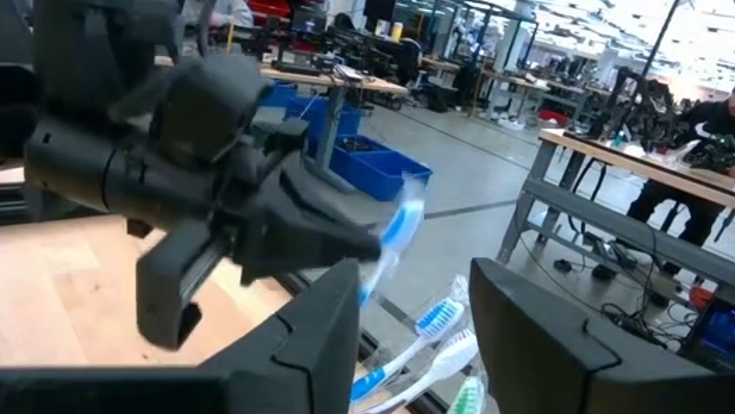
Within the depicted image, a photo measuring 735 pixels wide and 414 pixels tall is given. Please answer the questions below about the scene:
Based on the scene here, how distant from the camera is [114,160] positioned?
24.0cm

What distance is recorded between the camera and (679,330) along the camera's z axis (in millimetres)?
2209

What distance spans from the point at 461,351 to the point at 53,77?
0.859 ft

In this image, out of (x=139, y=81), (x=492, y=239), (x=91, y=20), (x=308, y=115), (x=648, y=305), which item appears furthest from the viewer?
(x=308, y=115)

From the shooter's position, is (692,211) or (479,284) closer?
(479,284)

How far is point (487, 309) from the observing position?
3.64 inches

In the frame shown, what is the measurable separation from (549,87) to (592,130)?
311.1 cm

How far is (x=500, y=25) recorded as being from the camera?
17.729 feet

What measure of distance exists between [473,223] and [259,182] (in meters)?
3.037

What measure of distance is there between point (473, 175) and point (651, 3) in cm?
293.7

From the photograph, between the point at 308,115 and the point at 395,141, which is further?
the point at 395,141

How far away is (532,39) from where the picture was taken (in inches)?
207.21

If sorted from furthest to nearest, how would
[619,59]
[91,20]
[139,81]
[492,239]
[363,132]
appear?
[619,59]
[363,132]
[492,239]
[139,81]
[91,20]

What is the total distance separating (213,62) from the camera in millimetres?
234

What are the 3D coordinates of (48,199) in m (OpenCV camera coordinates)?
(-0.188, -0.005, 0.266)

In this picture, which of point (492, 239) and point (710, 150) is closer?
point (710, 150)

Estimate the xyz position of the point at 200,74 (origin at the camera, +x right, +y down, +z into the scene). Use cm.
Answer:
(-8.2, -6.5, 22.2)

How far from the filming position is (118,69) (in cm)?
23.6

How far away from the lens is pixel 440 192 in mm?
3498

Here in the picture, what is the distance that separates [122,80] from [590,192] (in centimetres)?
321.1

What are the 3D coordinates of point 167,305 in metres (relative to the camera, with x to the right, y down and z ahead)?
(-0.083, 0.041, 0.189)

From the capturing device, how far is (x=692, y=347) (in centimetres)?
194.7

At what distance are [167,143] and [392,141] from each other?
4254mm
